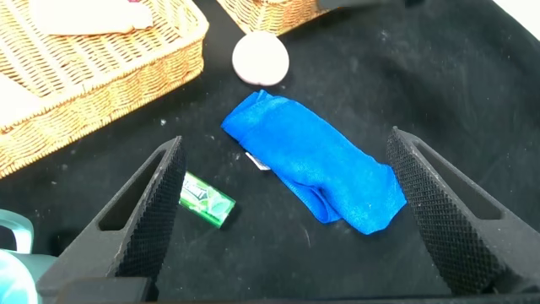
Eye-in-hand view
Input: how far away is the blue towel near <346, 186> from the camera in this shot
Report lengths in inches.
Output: The blue towel near <346, 186> sits about 10.4 inches away.
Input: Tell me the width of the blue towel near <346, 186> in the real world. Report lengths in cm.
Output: The blue towel near <346, 186>: about 8.0 centimeters.
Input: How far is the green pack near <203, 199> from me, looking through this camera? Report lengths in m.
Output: It's roughly 0.264 meters from the lens.
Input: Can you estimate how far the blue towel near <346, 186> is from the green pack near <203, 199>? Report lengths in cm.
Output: That's roughly 13.9 centimeters.
